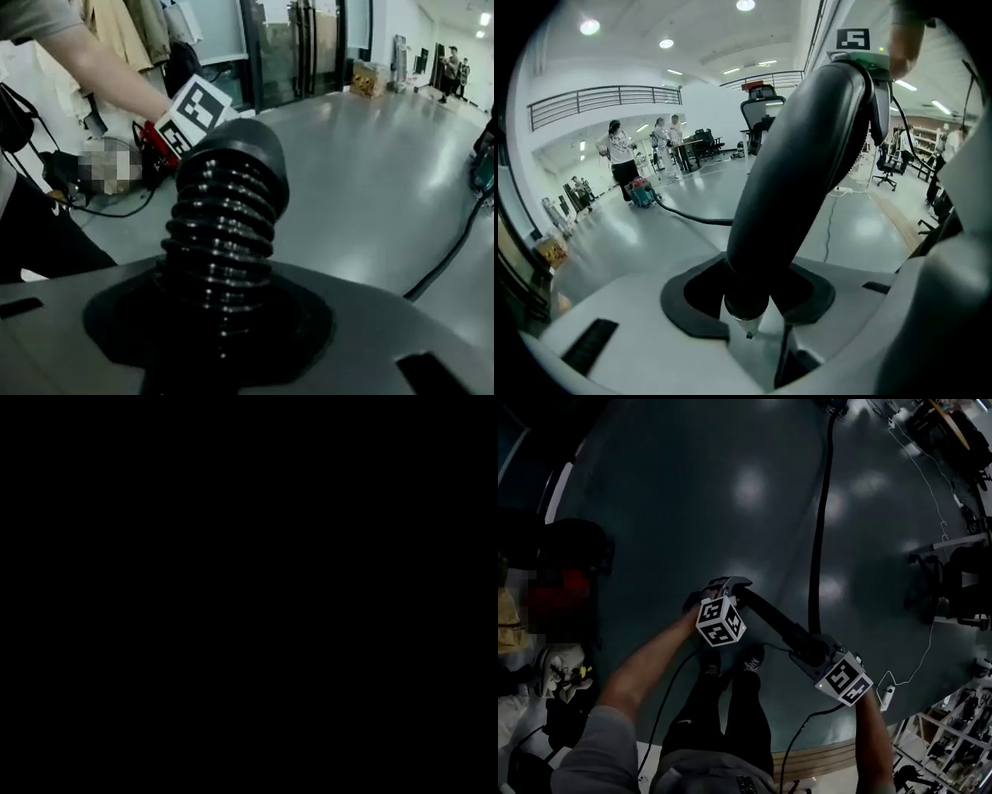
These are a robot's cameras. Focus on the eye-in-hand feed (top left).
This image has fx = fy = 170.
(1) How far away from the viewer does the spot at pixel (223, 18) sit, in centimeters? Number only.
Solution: 108.0
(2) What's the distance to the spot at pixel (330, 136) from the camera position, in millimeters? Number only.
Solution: 1562
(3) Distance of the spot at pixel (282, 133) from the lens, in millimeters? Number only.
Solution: 1616
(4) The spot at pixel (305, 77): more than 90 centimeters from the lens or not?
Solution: yes
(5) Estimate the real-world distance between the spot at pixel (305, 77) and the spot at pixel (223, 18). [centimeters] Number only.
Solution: 130.4
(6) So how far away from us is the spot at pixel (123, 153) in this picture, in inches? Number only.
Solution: 34.5
